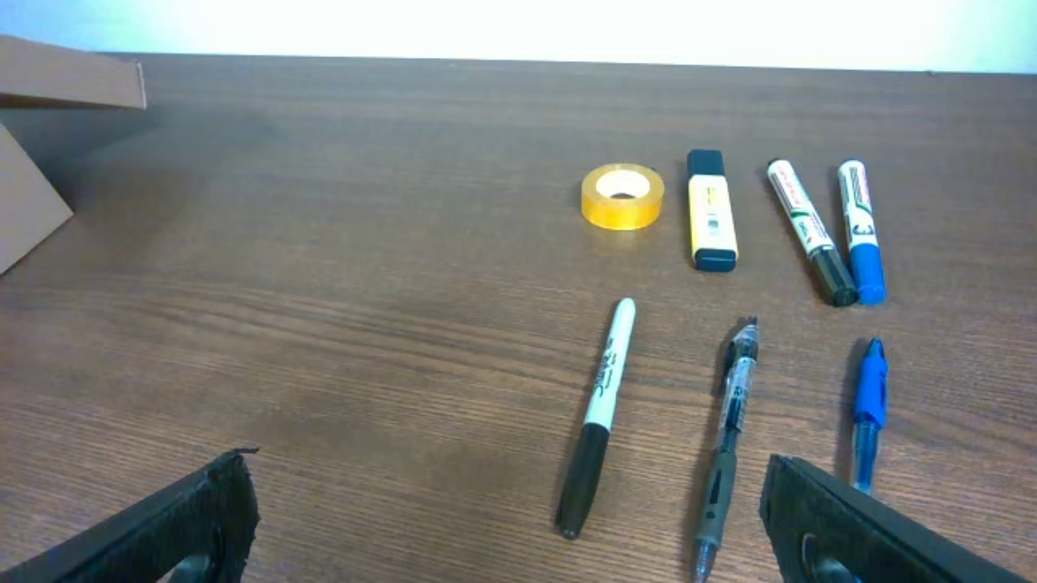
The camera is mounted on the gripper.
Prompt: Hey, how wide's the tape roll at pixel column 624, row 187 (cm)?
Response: 5.2 centimeters.

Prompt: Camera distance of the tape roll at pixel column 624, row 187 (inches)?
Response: 14.3 inches.

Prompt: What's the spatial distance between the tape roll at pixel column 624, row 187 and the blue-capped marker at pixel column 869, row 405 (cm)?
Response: 19.6 centimeters.

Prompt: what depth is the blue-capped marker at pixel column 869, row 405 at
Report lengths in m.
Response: 0.235 meters.

